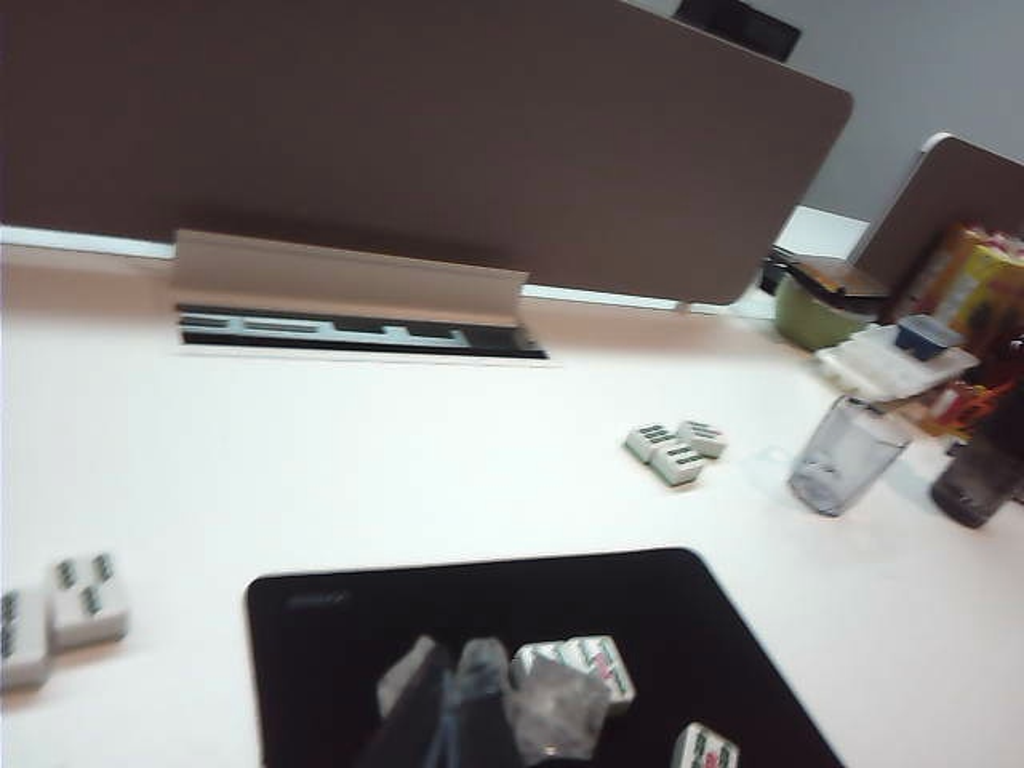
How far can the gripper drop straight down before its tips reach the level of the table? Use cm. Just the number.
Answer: 29.3
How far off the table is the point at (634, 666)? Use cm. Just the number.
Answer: 0.0
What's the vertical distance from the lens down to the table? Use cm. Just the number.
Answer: 37.4
